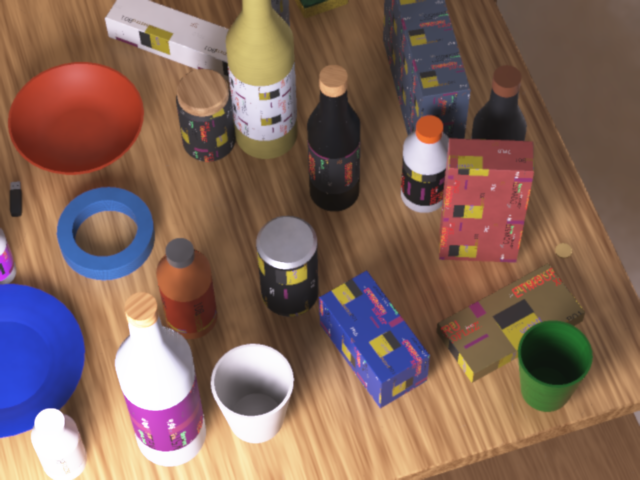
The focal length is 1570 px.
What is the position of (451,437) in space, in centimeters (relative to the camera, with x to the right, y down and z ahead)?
(14.4, 21.6, 171.8)

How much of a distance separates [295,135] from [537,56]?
2.462 ft

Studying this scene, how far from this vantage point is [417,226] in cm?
185.2

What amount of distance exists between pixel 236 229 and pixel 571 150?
2.697 ft

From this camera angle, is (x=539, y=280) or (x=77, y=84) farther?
(x=77, y=84)

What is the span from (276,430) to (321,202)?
0.295 metres

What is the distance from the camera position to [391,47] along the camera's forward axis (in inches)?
75.81

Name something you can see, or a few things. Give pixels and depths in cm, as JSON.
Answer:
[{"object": "cup", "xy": [552, 364], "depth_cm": 174.8}, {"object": "box", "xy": [169, 34], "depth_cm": 194.7}]

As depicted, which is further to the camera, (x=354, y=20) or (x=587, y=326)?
(x=354, y=20)

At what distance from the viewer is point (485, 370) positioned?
1741 mm

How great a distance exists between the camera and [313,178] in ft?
5.977

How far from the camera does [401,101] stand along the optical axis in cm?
191.8

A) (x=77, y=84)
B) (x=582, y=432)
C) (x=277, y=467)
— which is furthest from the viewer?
(x=582, y=432)

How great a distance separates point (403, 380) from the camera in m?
1.708

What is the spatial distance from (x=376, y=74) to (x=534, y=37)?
2.062 feet

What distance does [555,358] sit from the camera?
173.7 cm

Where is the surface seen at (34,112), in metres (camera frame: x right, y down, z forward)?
(-0.349, -0.156, 1.922)

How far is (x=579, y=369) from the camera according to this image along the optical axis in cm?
170.2
